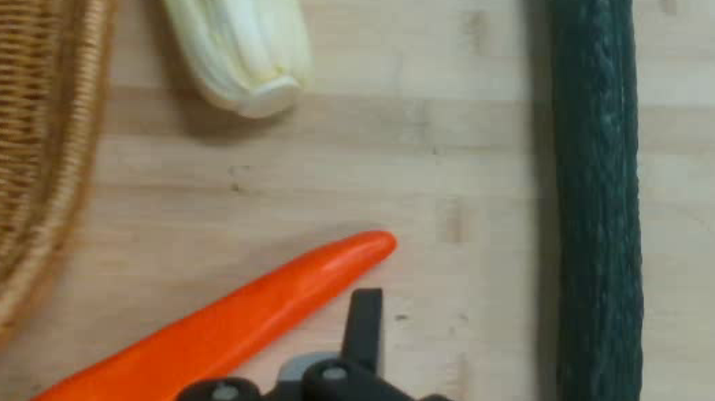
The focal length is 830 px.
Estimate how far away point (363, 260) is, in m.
0.36
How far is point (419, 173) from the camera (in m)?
0.39
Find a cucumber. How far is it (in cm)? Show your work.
Location: (599, 357)
Edge pixels: (556, 157), (636, 154)
Size in pixels = √((636 - 556)² + (157 - 154)²) = 80 px
Real size ≈ 3.4 cm
Distance from the camera = focal length × real size / size in pixels = 830 × 3.4 / 80 = 35.3 cm
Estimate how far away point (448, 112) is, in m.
0.40
